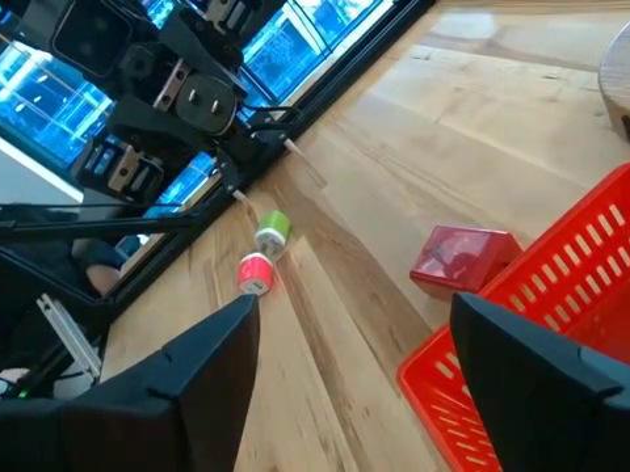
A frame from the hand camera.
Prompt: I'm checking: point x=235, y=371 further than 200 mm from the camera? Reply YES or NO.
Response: NO

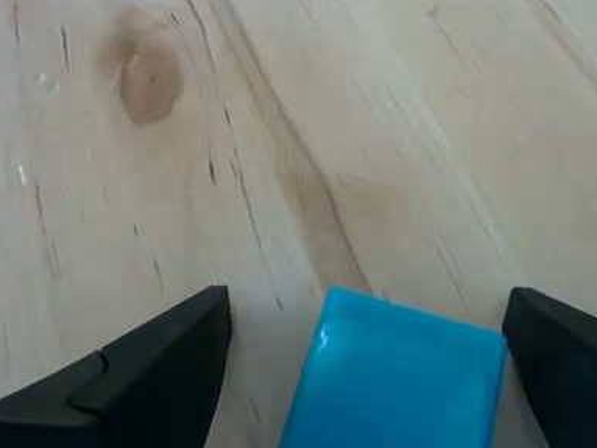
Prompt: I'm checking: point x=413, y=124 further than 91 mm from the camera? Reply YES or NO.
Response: YES

